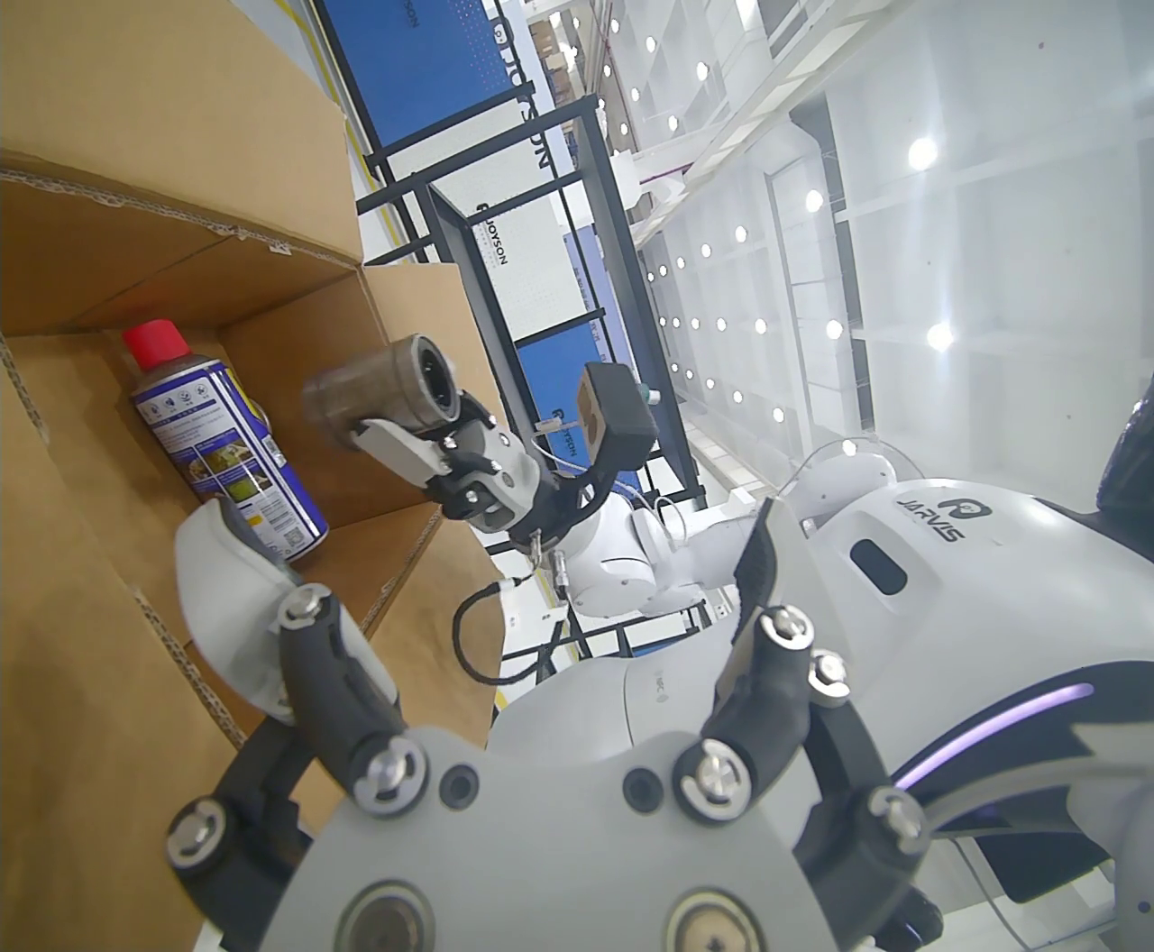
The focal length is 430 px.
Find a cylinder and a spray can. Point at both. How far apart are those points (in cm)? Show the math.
Cylinder: pixel (407, 385), depth ≈ 23.7 cm
Spray can: pixel (214, 434), depth ≈ 28.9 cm
Offset across the image ≈ 15.5 cm
Depth offset = 28.9 - 23.7 = 5.2 cm
Distance = √(offset across the image² + depth offset²) = √(15.5² + 5.2²) = 16.3 cm
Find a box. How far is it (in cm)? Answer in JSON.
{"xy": [174, 167], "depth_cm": 17.6}
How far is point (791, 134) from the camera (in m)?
4.590
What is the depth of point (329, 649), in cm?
7.6
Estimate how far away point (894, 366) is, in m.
4.665
